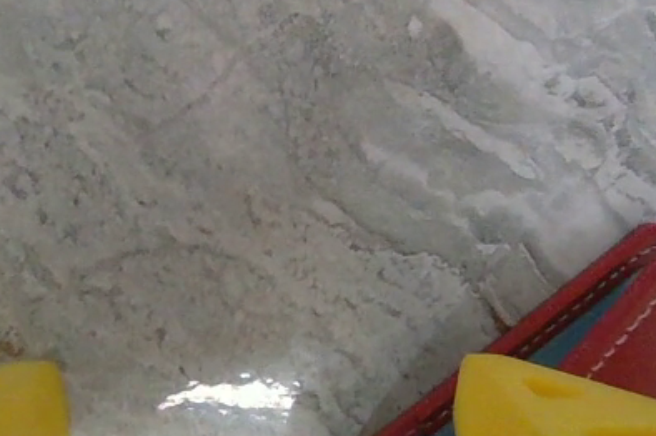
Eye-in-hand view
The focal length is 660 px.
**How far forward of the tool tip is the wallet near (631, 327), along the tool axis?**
0.012 m.

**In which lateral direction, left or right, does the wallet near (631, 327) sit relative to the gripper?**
Right.

